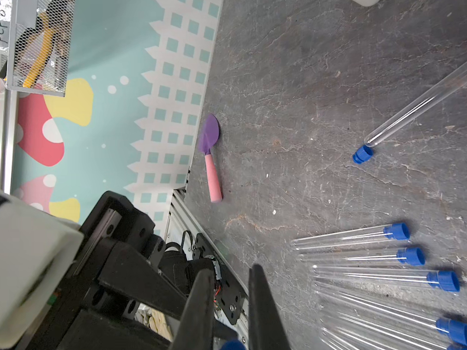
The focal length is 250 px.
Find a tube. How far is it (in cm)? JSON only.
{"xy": [385, 276], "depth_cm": 27.1}
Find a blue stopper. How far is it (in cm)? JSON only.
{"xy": [454, 329], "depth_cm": 21.4}
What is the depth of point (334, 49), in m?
0.349
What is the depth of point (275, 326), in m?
0.067
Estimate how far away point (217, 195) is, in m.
0.546
